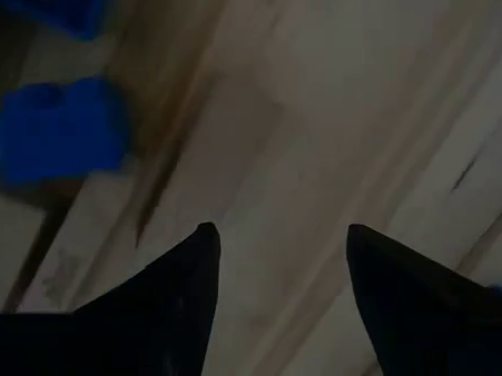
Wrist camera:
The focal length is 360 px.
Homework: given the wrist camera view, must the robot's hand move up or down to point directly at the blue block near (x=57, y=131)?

Camera frame says up.

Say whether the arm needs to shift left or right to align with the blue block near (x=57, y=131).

Looks like left.

